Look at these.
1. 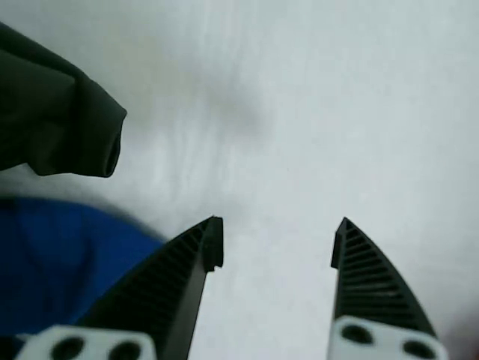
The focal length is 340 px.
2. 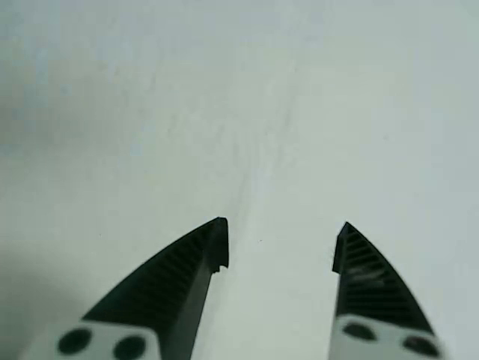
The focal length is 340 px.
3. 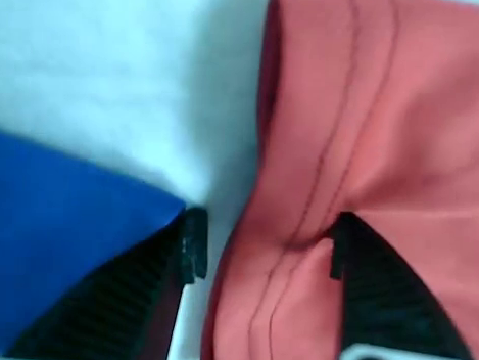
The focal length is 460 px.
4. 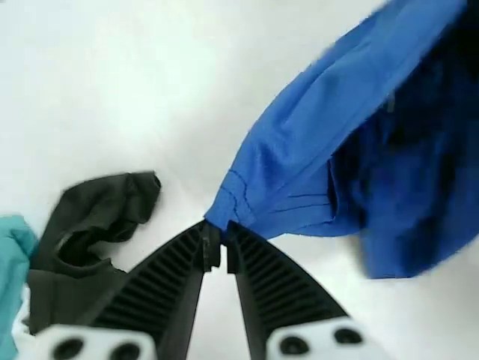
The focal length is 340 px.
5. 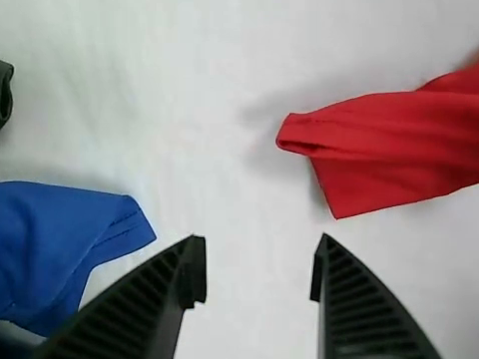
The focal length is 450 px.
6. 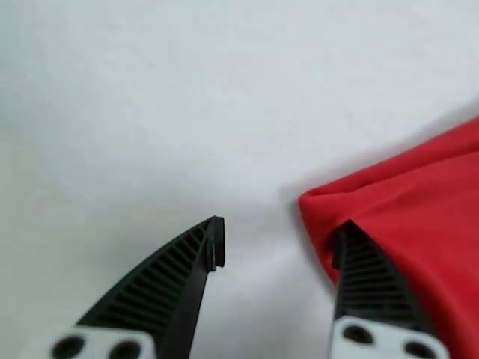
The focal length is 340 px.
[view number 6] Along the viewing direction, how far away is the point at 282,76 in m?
The point at 282,76 sits about 0.119 meters away.
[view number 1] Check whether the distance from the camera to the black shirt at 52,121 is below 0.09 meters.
nope
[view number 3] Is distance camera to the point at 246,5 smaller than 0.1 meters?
yep
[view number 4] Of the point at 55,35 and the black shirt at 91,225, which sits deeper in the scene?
The farther one is the point at 55,35.
